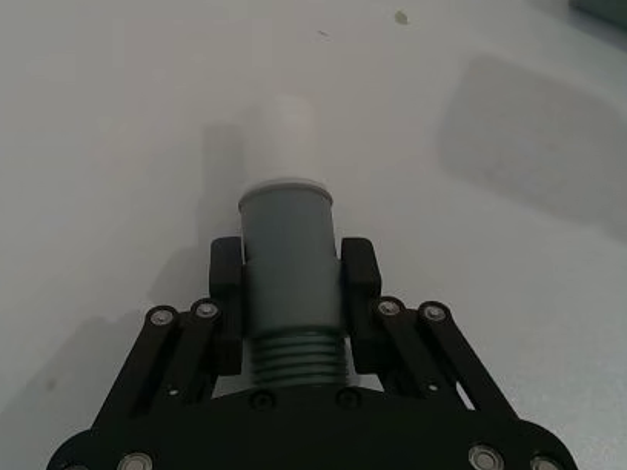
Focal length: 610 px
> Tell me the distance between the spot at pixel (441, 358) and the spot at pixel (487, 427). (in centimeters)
3.3
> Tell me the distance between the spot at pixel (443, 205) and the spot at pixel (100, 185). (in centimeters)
10.8
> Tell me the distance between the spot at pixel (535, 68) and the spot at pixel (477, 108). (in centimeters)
3.2
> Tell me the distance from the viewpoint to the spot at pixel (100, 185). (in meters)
0.188
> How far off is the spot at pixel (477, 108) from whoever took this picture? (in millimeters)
207
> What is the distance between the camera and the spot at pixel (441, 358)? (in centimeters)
14.1
